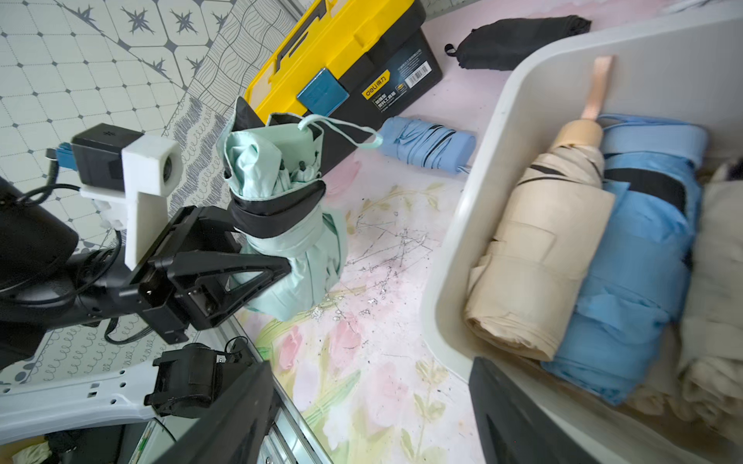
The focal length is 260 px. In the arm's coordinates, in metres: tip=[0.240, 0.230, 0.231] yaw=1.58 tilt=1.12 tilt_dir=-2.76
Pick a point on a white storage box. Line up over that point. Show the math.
White storage box: pixel (669, 68)
Spot straight below the gripper: (508, 386)
Offset right in the picture: about 0.153 m
Offset up in the picture: about 0.149 m
Picture right, in the arm's axes = (cos(yaw), sin(yaw)) = (cos(1.58), sin(1.58)) = (-0.009, 1.000)
Picture up, in the arm's axes = (-sin(yaw), cos(yaw)) = (-1.000, -0.009)
Move = offset right * picture right + offset up * picture up = 0.153 * (-0.009, 1.000) + 0.149 * (-1.000, -0.009) = (-0.150, 0.152) m
New position = tip + move = (0.240, 0.230) + (-0.150, 0.152) = (0.090, 0.382) m
Distance to move = sqrt((-0.150)^2 + 0.152^2) = 0.214 m
Already lined up (within 0.02 m)? 0.214 >= 0.02, so no
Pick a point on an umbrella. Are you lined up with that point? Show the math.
Umbrella: pixel (290, 227)
Spot straight below the gripper: (508, 386)
Offset right in the picture: about -0.084 m
Offset up in the picture: about 0.094 m
Picture right, in the arm's axes = (cos(yaw), sin(yaw)) = (cos(1.58), sin(1.58)) = (-0.009, 1.000)
Picture up, in the arm's axes = (-sin(yaw), cos(yaw)) = (-1.000, -0.009)
Move = offset right * picture right + offset up * picture up = -0.084 * (-0.009, 1.000) + 0.094 * (-1.000, -0.009) = (-0.093, -0.085) m
New position = tip + move = (0.240, 0.230) + (-0.093, -0.085) = (0.147, 0.145) m
Distance to move = sqrt((-0.093)^2 + (-0.085)^2) = 0.126 m
Lined up (within 0.02 m)? 0.126 >= 0.02, so no
